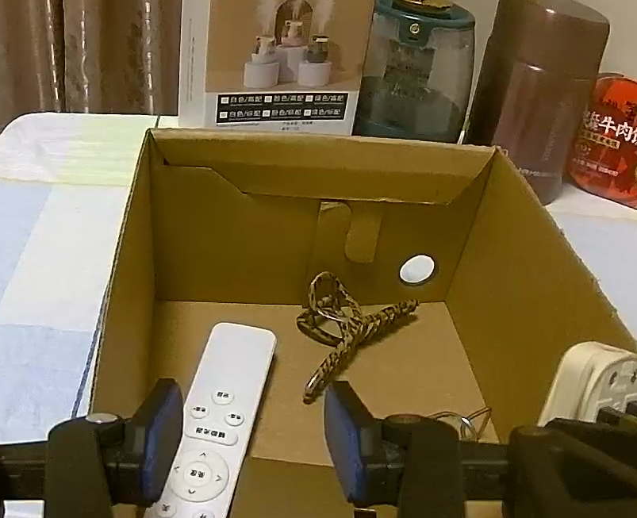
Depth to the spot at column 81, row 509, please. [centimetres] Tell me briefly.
The depth of the spot at column 81, row 509 is 7.0cm.
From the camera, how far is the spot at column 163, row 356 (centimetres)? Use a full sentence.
Along the camera's viewing axis, the spot at column 163, row 356 is 35.1cm out.
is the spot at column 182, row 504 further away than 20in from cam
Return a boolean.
False
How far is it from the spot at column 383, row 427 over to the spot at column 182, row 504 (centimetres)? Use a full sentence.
The spot at column 182, row 504 lies at a distance from the spot at column 383, row 427 of about 19.2cm.
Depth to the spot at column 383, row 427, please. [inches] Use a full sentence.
From where the picture was taken, the spot at column 383, row 427 is about 4.4in away.
